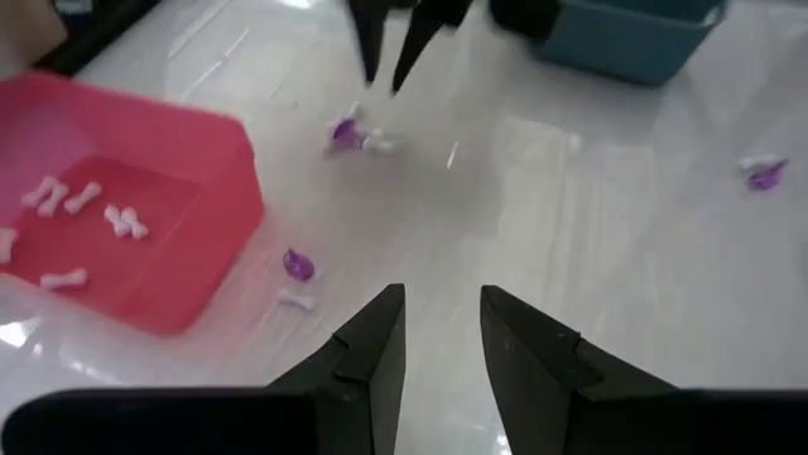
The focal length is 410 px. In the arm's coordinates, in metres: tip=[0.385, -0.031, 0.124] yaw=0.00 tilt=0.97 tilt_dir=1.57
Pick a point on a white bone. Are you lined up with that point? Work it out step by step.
White bone: at (73, 204)
Spot straight below the gripper: (426, 410)
Error right in the picture ≈ -0.242 m
Error up in the picture ≈ 0.130 m
Picture right, in the arm's axes = (cos(yaw), sin(yaw)) = (cos(0.00), sin(0.00)) = (1.000, 0.000)
Picture up, in the arm's axes = (-sin(yaw), cos(yaw)) = (0.000, 1.000)
Move = error right × picture right + error up × picture up = -0.242 × (1.000, 0.000) + 0.130 × (0.000, 1.000) = (-0.242, 0.130) m
Goal = tip + move = (0.385, -0.031) + (-0.242, 0.130) = (0.143, 0.099) m
Length of the move = √((-0.242)² + 0.130²) = 0.275 m
Lined up (within 0.02 m)? 0.275 ≥ 0.02, so no
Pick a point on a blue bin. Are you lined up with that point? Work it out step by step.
Blue bin: at (624, 38)
Spot straight below the gripper: (426, 410)
Error right in the picture ≈ 0.160 m
Error up in the picture ≈ 0.262 m
Picture right, in the arm's axes = (cos(yaw), sin(yaw)) = (cos(0.00), sin(0.00)) = (1.000, 0.000)
Picture up, in the arm's axes = (-sin(yaw), cos(yaw)) = (0.000, 1.000)
Move = error right × picture right + error up × picture up = 0.160 × (1.000, 0.000) + 0.262 × (0.000, 1.000) = (0.160, 0.262) m
Goal = tip + move = (0.385, -0.031) + (0.160, 0.262) = (0.545, 0.231) m
Length of the move = √(0.160² + 0.262²) = 0.307 m
Lined up (within 0.02 m)? 0.307 ≥ 0.02, so no
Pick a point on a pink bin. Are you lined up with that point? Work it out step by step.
Pink bin: at (164, 153)
Spot straight below the gripper: (426, 410)
Error right in the picture ≈ -0.180 m
Error up in the picture ≈ 0.161 m
Picture right, in the arm's axes = (cos(yaw), sin(yaw)) = (cos(0.00), sin(0.00)) = (1.000, 0.000)
Picture up, in the arm's axes = (-sin(yaw), cos(yaw)) = (0.000, 1.000)
Move = error right × picture right + error up × picture up = -0.180 × (1.000, 0.000) + 0.161 × (0.000, 1.000) = (-0.180, 0.161) m
Goal = tip + move = (0.385, -0.031) + (-0.180, 0.161) = (0.205, 0.130) m
Length of the move = √((-0.180)² + 0.161²) = 0.241 m
Lined up (within 0.02 m)? 0.241 ≥ 0.02, so no
